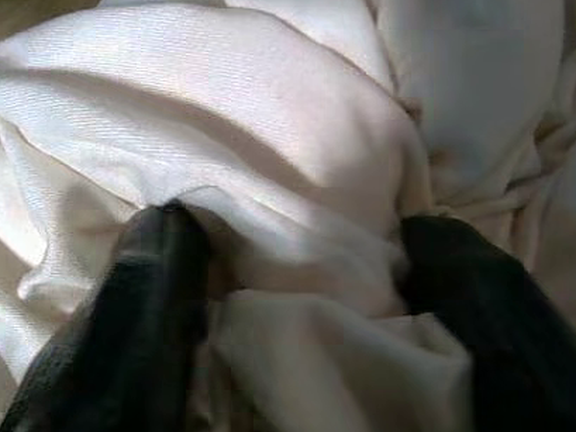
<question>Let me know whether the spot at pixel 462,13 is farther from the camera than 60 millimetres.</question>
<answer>Yes</answer>
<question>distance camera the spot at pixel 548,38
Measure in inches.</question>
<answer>Its depth is about 3.6 inches.</answer>
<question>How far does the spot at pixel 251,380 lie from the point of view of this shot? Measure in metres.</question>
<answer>It's 0.066 metres away.</answer>
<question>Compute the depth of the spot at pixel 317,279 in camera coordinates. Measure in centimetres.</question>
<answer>Approximately 7.8 centimetres.</answer>
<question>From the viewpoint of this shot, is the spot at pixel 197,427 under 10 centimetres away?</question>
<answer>Yes</answer>
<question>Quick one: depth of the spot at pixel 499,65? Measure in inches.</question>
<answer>Its depth is about 3.6 inches.</answer>
